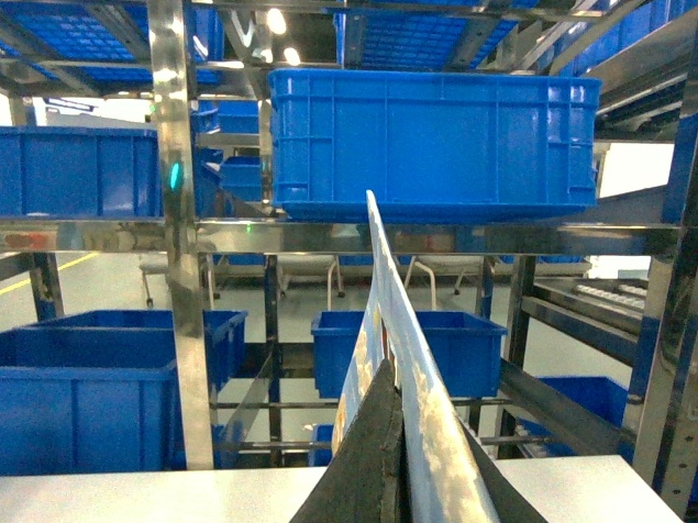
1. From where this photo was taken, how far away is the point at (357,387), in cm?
16.0cm.
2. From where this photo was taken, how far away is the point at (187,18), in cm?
51.6cm.
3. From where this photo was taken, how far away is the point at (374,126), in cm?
53.8cm.
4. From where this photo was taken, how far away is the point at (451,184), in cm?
54.6cm.
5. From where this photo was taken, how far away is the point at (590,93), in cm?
55.3cm.
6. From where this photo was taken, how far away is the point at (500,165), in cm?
54.9cm.
